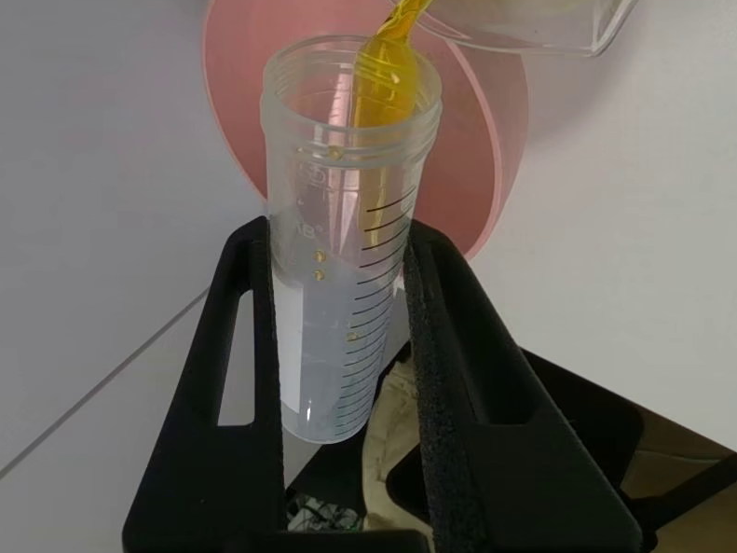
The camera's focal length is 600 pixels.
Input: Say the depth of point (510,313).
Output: around 38.3 cm
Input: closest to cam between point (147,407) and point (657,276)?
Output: point (657,276)
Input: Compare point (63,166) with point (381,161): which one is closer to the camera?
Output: point (381,161)
